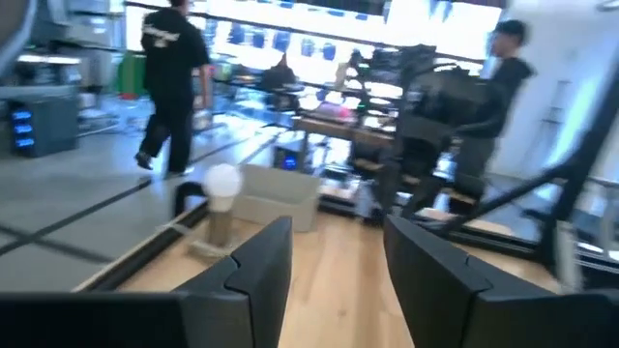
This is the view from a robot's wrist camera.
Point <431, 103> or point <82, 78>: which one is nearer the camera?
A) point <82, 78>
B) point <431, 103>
B)
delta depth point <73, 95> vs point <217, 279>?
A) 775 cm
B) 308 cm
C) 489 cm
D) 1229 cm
B)
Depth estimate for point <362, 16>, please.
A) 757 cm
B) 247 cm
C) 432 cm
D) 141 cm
C)
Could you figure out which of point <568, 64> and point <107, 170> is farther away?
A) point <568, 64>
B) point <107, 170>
A)
